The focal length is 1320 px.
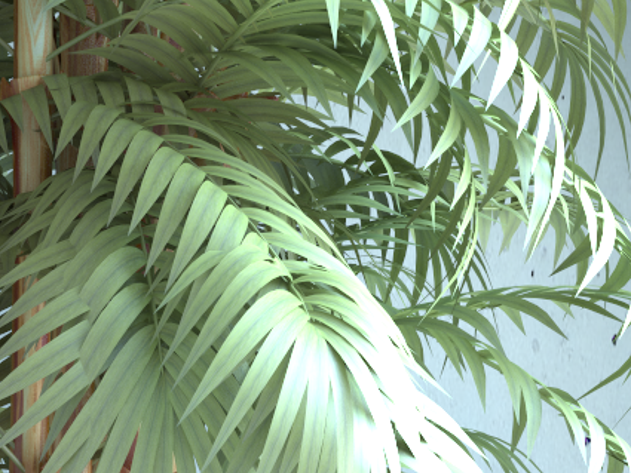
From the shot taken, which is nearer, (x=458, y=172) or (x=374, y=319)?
(x=374, y=319)

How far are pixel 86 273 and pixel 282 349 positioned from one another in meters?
0.14

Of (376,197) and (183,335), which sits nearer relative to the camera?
(183,335)

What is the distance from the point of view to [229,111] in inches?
32.7

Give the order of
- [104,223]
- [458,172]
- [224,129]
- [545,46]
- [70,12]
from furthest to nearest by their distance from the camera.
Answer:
[545,46] → [458,172] → [70,12] → [224,129] → [104,223]

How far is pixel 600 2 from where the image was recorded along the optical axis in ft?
3.27

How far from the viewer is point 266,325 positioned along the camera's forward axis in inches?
22.1

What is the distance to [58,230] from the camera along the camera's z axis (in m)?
0.68

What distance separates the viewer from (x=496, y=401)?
6.68 feet

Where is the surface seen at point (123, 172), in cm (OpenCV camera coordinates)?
(-10, -3, 68)

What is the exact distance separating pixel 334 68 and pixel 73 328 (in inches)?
9.1

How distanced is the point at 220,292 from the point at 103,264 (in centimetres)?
8

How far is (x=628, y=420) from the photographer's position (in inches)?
81.7

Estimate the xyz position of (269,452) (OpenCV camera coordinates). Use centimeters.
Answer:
(-2, 9, 52)

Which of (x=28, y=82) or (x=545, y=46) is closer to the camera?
(x=28, y=82)

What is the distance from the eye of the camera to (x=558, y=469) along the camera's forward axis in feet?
6.74

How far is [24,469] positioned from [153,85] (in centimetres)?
25

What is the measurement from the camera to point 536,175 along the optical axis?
2.52 ft

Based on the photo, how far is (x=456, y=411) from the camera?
203 cm

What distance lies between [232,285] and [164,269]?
3.0 inches

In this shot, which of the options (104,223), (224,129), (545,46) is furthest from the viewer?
(545,46)

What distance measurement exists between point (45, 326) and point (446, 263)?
477 mm

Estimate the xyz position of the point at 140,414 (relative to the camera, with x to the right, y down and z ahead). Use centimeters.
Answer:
(-8, 8, 61)
